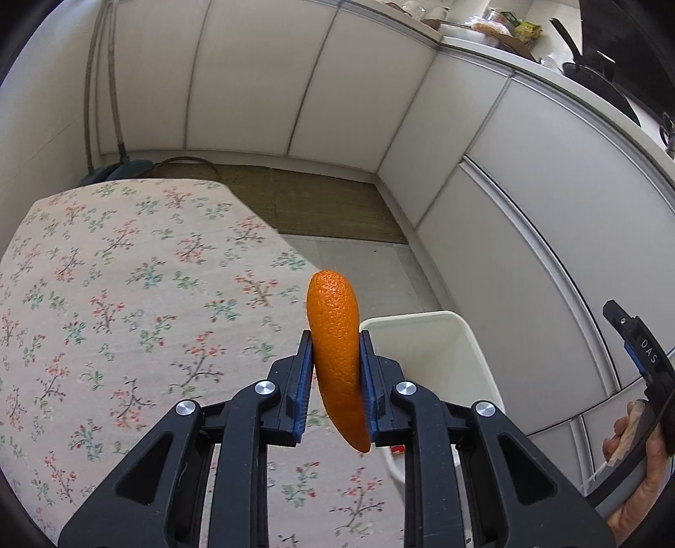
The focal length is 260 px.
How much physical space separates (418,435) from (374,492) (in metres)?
0.228

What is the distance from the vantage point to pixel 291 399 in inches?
2.86

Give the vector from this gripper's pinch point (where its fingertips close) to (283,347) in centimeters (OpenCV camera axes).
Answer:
(-5.9, 4.5, 14.5)

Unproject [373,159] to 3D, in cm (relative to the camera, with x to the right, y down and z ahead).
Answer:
(15.4, -49.5, 102.7)

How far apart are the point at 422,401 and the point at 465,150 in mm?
774

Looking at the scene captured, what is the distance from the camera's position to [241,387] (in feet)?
0.758

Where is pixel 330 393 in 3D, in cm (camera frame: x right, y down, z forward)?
(-0.3, 4.8, 9.9)

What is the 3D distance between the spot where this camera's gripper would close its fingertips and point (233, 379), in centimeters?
16.2

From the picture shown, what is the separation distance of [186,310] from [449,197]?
730mm

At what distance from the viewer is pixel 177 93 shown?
0.580 meters

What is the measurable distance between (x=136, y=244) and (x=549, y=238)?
2.456ft

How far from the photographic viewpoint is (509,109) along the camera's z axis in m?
0.463

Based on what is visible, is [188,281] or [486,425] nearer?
[486,425]

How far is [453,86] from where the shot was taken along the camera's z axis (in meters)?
0.624

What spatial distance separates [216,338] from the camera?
25.4 centimetres

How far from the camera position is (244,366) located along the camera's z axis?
24.7 cm

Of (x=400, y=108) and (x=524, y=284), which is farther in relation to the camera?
(x=400, y=108)

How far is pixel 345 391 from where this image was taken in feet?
0.317

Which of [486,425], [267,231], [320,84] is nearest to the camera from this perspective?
[486,425]

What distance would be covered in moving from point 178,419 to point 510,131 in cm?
76.4

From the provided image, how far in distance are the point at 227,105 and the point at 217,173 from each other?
264mm

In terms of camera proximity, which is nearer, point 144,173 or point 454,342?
point 454,342

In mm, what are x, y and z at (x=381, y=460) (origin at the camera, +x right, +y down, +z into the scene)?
(46, 195, 221)

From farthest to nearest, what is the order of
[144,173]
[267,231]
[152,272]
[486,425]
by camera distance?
[144,173]
[267,231]
[152,272]
[486,425]

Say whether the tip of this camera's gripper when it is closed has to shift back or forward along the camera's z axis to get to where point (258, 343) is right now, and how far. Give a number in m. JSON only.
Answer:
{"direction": "forward", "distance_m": 0.138}

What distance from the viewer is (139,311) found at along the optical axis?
23.3 centimetres

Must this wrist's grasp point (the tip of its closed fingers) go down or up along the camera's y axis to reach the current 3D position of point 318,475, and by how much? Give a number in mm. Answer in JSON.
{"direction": "down", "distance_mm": 158}
